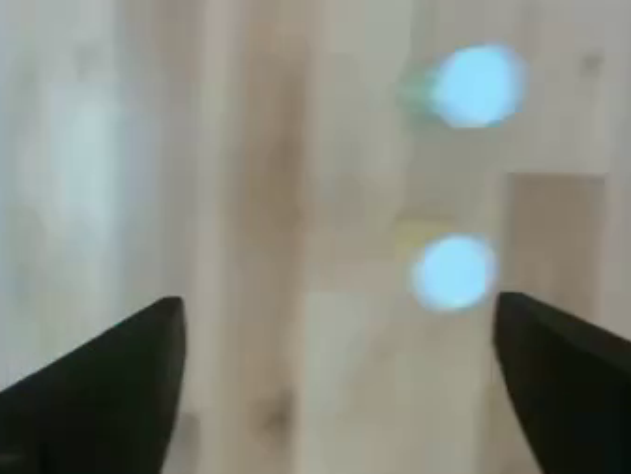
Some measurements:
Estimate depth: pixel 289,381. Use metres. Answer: It's 0.285m away.
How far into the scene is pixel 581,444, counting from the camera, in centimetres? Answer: 8.3cm, roughly.
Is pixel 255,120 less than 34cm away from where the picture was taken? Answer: Yes.
